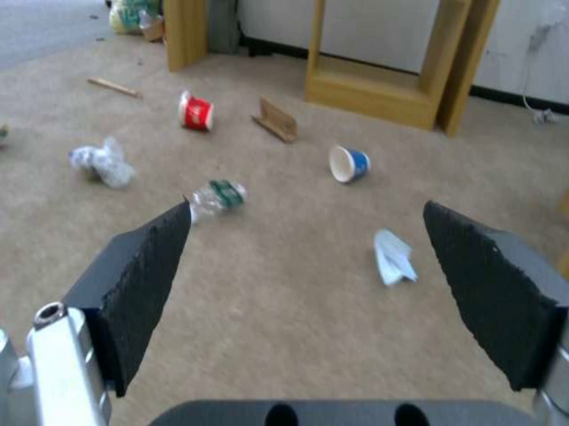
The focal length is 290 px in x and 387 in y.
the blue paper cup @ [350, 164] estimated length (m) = 0.121
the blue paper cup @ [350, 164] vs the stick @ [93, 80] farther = stick
